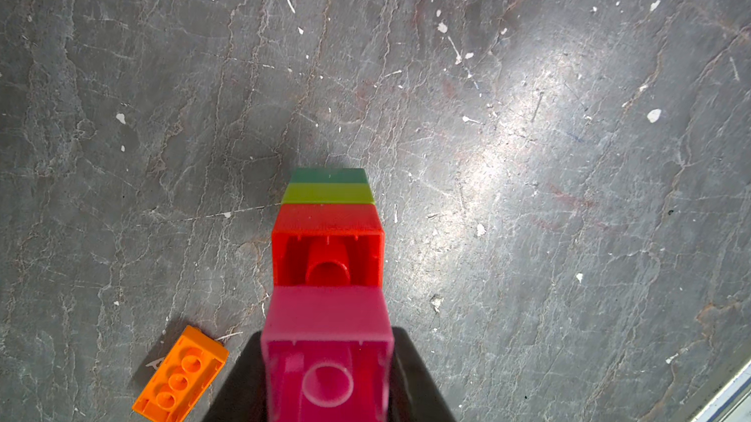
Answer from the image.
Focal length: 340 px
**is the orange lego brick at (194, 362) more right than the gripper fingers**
No.

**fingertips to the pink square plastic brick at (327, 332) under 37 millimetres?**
Yes.

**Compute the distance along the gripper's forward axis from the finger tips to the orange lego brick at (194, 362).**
8 centimetres.

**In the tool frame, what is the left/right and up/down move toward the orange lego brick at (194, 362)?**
Left: 9 centimetres, then down: 11 centimetres.

